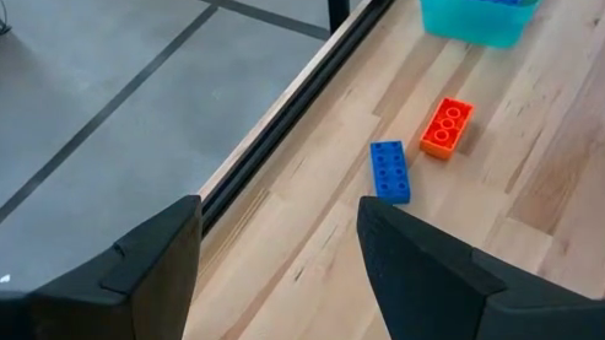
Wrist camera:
If the camera panned left, would the red-orange block located at (446, 129)'s distance from the centre of the view grow?
A. no
B. yes
B. yes
Which edge of the photo, right or left, is the red-orange block located at (446, 129) farther from?
A. left
B. right
A. left
